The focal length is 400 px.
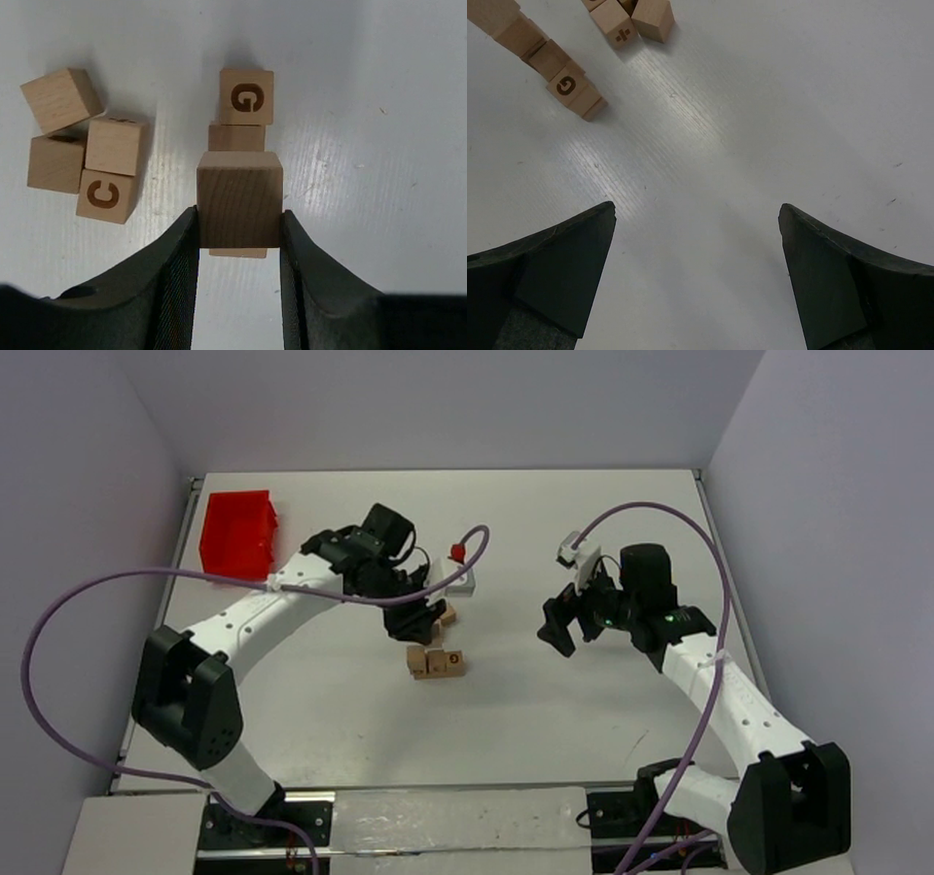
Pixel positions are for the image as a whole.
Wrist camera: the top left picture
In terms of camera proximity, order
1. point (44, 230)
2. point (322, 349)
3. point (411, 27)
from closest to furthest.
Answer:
point (322, 349) → point (411, 27) → point (44, 230)

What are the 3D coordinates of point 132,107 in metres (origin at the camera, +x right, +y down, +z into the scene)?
(-0.065, -0.044, 0.263)

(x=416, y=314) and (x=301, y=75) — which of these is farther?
(x=301, y=75)

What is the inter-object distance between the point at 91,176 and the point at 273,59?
0.442ft

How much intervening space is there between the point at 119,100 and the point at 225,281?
18.6 cm

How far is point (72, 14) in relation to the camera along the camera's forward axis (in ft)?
0.82

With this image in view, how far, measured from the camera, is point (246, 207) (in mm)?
145

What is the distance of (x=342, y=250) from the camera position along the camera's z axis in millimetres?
289

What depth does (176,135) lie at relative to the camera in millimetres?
268

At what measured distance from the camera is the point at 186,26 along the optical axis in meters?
0.25

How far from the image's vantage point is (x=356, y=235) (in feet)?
0.94

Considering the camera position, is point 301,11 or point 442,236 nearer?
point 301,11

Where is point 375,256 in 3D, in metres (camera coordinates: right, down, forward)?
(0.104, 0.059, 0.291)

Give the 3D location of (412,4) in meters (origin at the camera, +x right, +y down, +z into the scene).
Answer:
(0.117, -0.111, 0.252)

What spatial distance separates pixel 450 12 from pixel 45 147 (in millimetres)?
268

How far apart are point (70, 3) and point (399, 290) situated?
0.985 ft

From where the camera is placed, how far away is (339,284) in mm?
79

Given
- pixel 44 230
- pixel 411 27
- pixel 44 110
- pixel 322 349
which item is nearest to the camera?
pixel 322 349

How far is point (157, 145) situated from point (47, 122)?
0.220 ft

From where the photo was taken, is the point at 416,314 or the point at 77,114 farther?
the point at 77,114

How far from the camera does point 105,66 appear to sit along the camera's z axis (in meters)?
0.26

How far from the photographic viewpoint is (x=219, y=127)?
224 millimetres

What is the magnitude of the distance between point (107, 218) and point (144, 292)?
0.18 metres
